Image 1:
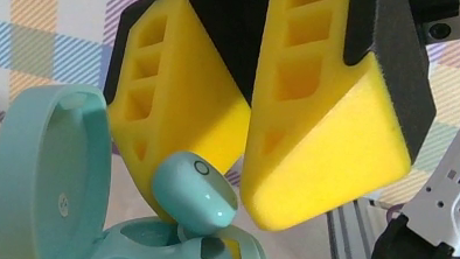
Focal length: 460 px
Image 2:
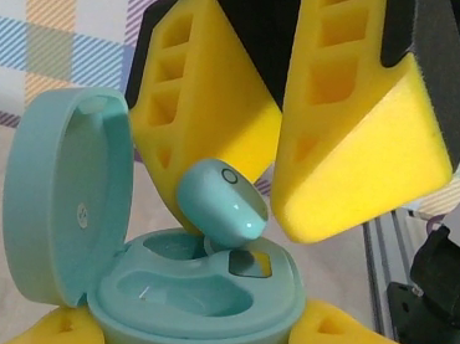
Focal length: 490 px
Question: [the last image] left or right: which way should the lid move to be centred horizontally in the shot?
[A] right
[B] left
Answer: A

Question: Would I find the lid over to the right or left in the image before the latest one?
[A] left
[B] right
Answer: A

